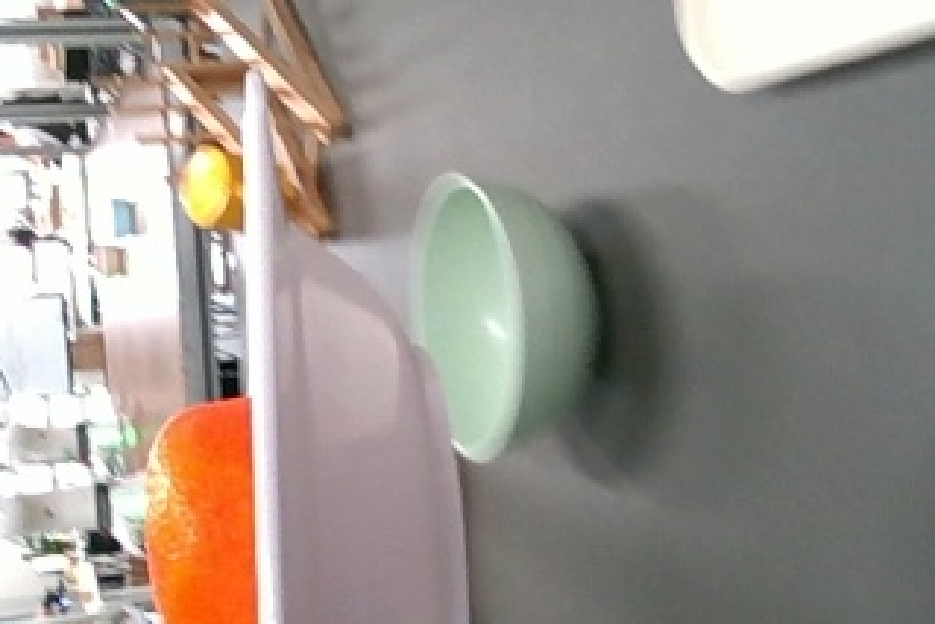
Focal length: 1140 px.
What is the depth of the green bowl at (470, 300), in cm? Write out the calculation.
Physical size ≈ 13.2 cm
Edges: (452, 174), (547, 426)
Size in pixels = √((547 − 452)² + (426 − 174)²) = 269 px
Depth = focal length × physical size ÷ size in pixels = 1140 × 13.2 ÷ 269 = 55.9 cm
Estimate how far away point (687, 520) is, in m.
0.470
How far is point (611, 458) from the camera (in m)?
0.527
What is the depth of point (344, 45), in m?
0.897
